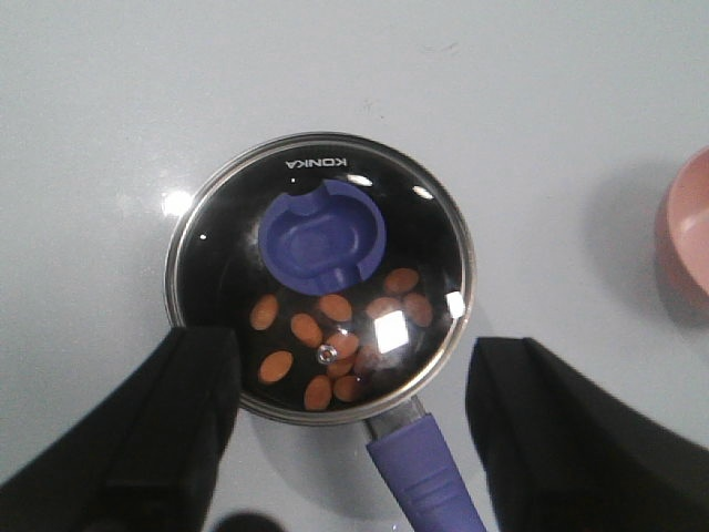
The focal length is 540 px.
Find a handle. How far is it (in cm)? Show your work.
Location: (427, 477)
Opposite edges: (391, 492), (454, 462)
Size in pixels = √((454 - 391)² + (492 - 462)²) = 70 px
Physical size ≈ 3.5 cm
Depth = focal length × physical size / size in pixels = 540 × 3.5 / 70 = 27.0 cm
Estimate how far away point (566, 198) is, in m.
0.425
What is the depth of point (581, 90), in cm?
46.2
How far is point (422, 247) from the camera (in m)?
0.310
